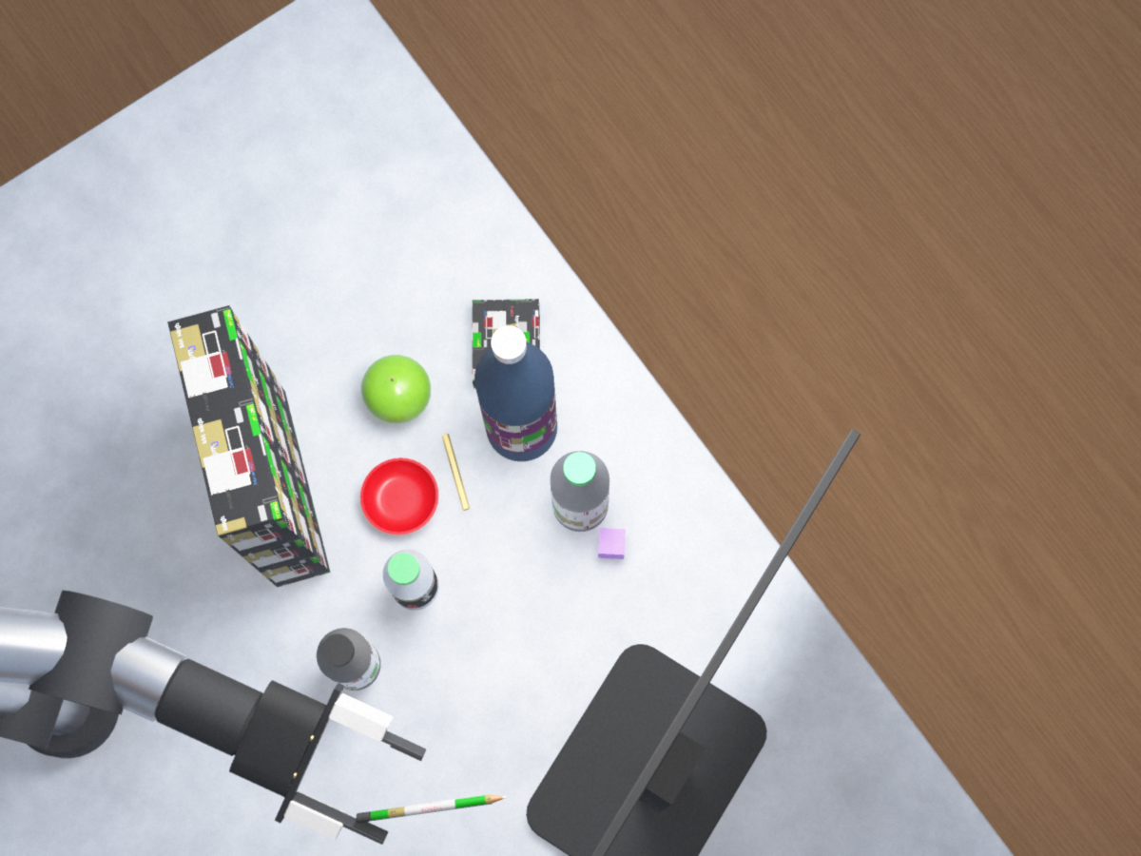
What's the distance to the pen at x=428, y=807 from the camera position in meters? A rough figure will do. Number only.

1.4

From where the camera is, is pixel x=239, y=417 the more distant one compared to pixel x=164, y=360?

no

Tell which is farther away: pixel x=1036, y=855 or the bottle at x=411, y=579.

pixel x=1036, y=855

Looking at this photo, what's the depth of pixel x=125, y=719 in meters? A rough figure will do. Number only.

1.7

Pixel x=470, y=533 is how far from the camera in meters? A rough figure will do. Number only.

1.8

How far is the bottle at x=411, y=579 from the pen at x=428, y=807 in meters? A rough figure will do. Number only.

0.3

